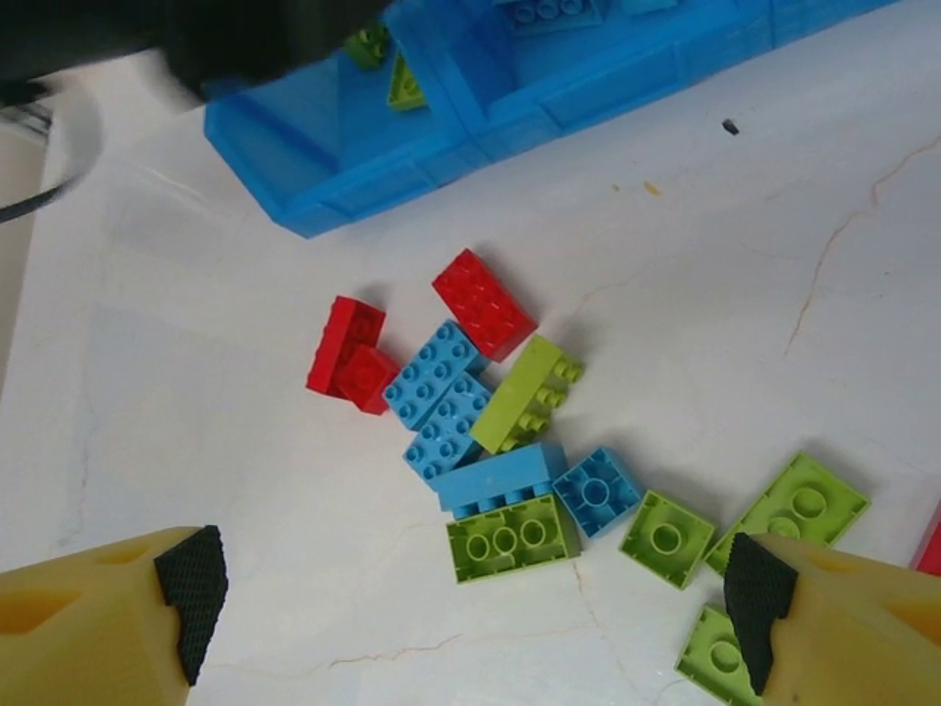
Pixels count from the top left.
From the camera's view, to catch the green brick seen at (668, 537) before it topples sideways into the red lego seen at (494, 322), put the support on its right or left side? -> left
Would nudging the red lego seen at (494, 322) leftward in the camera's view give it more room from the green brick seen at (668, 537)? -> yes
